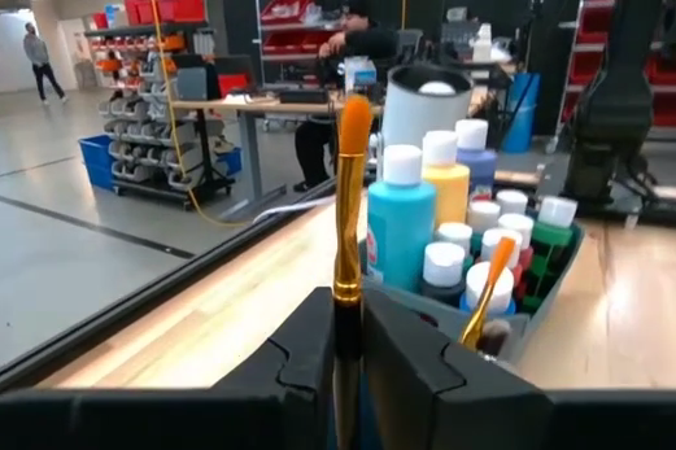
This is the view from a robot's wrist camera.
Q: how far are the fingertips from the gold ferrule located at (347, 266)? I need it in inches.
around 0.7 inches
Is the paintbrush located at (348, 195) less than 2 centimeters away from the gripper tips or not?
no
